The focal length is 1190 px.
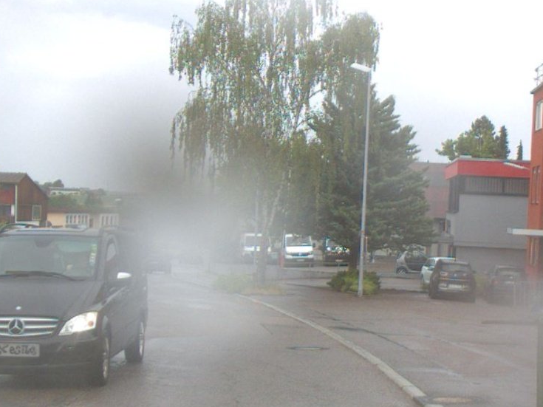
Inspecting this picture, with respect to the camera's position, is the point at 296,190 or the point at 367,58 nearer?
the point at 367,58

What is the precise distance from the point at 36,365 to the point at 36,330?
393 mm

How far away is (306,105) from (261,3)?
479 centimetres

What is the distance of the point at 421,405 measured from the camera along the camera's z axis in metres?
12.8

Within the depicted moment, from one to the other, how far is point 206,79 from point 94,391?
35138mm

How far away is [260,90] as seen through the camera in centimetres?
5101

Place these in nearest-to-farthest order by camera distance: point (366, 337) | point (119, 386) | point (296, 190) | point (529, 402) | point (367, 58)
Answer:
point (529, 402)
point (119, 386)
point (366, 337)
point (367, 58)
point (296, 190)

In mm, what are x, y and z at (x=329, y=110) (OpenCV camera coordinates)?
(2407, -3680, 49794)

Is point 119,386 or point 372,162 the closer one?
point 119,386

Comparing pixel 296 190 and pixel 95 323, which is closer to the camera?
pixel 95 323

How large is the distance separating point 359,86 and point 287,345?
27.9 m

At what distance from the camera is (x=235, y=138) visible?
47199 millimetres

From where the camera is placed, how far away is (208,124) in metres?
48.1

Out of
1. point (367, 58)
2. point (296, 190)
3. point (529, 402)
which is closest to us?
point (529, 402)

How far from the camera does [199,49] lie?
5090 centimetres

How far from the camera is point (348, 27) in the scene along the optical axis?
4780 centimetres

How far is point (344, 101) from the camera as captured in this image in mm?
47890

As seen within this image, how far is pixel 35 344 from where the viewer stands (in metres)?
14.3

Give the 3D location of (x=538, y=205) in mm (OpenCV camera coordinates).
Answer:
(12890, 95, 57208)

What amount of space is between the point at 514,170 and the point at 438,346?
152 feet

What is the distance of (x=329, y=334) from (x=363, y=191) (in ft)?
87.1

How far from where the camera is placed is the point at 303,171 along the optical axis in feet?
166

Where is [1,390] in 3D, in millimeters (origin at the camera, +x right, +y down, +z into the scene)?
(-3101, 2049, 13802)
